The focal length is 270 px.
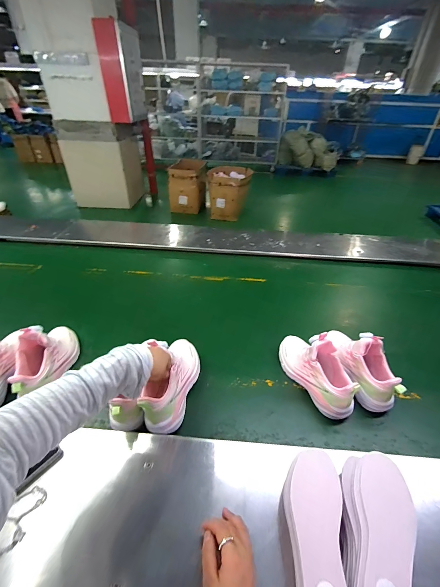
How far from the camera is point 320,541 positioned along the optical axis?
36.3cm

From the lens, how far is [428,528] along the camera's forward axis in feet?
1.324

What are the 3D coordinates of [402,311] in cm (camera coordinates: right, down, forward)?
(64.8, 6.5, 94.4)

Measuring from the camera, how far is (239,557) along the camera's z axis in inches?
13.82

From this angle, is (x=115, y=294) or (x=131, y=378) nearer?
(x=131, y=378)

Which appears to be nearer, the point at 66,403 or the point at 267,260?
the point at 66,403

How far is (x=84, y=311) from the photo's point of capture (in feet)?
2.896

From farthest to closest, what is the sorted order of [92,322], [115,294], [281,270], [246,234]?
[246,234]
[281,270]
[115,294]
[92,322]

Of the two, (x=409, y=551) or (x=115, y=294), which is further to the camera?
(x=115, y=294)

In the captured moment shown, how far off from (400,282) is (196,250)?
31.63 inches

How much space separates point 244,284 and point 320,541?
0.741 meters

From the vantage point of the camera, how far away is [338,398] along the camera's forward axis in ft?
1.844

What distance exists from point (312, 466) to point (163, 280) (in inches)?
30.44

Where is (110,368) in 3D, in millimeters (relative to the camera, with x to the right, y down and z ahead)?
(-165, 114, 412)

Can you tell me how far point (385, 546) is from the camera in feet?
1.173

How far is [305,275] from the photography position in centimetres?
101.7

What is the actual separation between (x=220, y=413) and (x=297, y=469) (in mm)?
223

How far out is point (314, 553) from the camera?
13.93 inches

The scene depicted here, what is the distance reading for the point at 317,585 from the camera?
0.331m

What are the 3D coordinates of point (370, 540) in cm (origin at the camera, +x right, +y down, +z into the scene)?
(21.0, 34.3, 36.5)

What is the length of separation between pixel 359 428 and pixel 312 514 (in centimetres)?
25.4

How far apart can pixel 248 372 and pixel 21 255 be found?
1.183 m

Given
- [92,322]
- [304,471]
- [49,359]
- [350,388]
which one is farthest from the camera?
[92,322]
